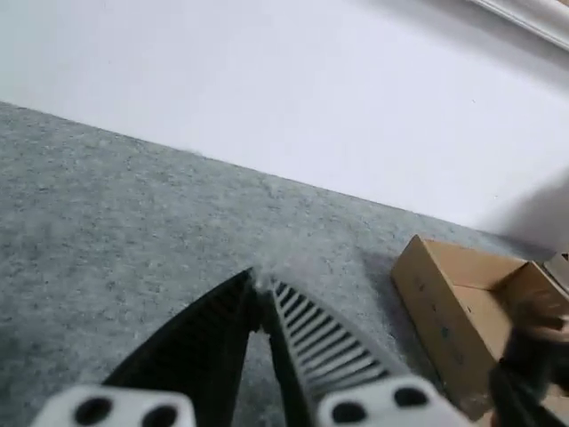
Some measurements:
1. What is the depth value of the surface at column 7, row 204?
The surface at column 7, row 204 sits 27.6cm from the camera.
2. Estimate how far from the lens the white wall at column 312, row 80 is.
The distance between the lens and the white wall at column 312, row 80 is 40.4cm.
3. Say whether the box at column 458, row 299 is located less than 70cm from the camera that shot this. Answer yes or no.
Yes.
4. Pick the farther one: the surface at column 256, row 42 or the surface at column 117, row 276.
Depth comparison of the surface at column 256, row 42 and the surface at column 117, row 276: the farther is the surface at column 256, row 42.
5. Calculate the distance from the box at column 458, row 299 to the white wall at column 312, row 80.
Measured in 3D, the distance from the box at column 458, row 299 to the white wall at column 312, row 80 is 24.6cm.
